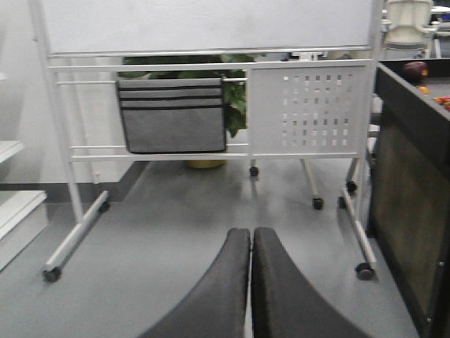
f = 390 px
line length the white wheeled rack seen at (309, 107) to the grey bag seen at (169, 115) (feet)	1.8
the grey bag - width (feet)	1.3
